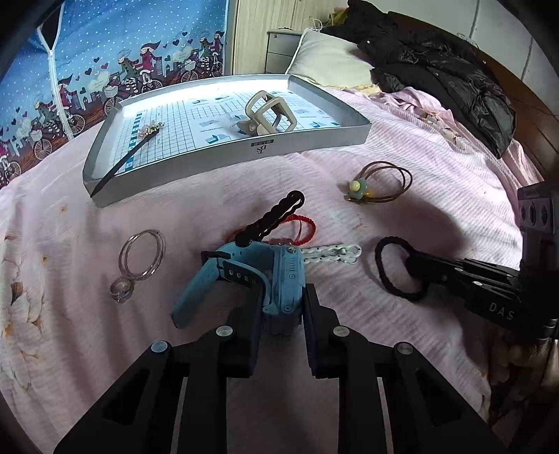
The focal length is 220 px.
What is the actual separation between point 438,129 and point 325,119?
0.316 meters

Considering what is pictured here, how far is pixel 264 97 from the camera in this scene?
0.201 meters

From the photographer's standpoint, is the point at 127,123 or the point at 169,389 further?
the point at 127,123

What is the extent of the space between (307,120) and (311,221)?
0.632 feet

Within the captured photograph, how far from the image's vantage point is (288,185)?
0.200 m

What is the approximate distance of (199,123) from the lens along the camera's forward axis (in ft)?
0.826

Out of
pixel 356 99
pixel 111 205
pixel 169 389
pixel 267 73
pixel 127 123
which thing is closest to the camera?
pixel 169 389

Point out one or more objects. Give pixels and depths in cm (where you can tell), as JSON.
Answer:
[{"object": "black wavy clip", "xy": [273, 218], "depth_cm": 14.8}, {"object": "white clip", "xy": [332, 251], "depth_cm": 16.3}, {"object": "red cord", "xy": [307, 224]}, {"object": "black hair stick", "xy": [129, 154], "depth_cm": 17.1}, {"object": "ring", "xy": [121, 290]}, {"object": "blue watch", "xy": [285, 276], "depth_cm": 11.7}]

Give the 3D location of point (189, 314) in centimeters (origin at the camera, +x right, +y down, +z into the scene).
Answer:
(-5.8, 5.0, 12.0)

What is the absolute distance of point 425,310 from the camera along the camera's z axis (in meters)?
0.135

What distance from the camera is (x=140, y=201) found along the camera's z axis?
171mm

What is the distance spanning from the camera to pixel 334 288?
0.143 metres

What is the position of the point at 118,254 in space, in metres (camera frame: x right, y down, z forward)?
(-0.135, 0.016, 0.141)

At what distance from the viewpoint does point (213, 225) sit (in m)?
0.167

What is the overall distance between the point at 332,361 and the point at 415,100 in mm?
671

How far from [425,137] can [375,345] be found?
0.385m

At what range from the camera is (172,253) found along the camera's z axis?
148 mm

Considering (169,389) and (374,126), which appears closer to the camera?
(169,389)
